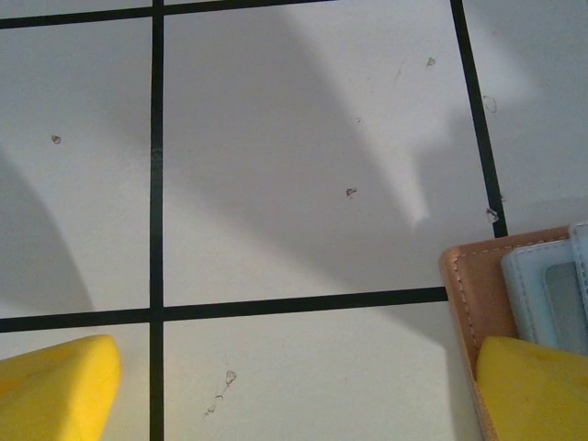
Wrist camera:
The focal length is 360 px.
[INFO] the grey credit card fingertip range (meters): 0.07
